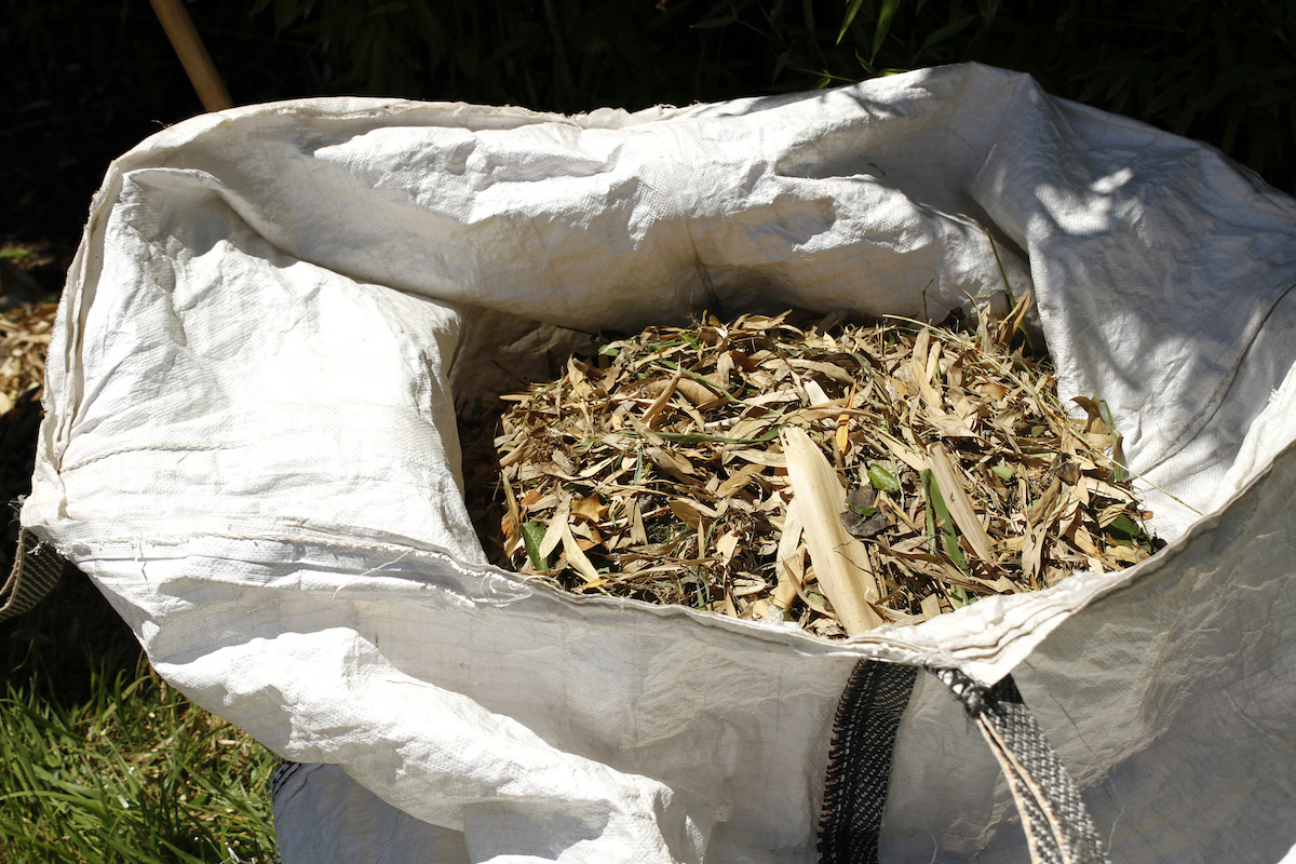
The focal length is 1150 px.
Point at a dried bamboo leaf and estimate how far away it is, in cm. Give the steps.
Location: (829, 534)
Edge pixels: (793, 428), (866, 630)
Size in the image = sqrt((866 - 793)^2 + (630 - 428)^2) = 215 px
Actual size: about 15.1 cm
Distance from the camera = focal length * actual size / size in the image = 1150 * 15.1 / 215 = 80.8 cm
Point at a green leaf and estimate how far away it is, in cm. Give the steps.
Location: (941, 521)
Edge pixels: (922, 469), (963, 571)
Size in the image = sqrt((963 - 922)^2 + (571 - 469)^2) = 110 px
Actual size: about 8.0 cm
Distance from the camera = focal length * actual size / size in the image = 1150 * 8.0 / 110 = 83.6 cm
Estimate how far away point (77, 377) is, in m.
0.753
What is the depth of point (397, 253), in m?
0.912
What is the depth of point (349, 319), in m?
0.849
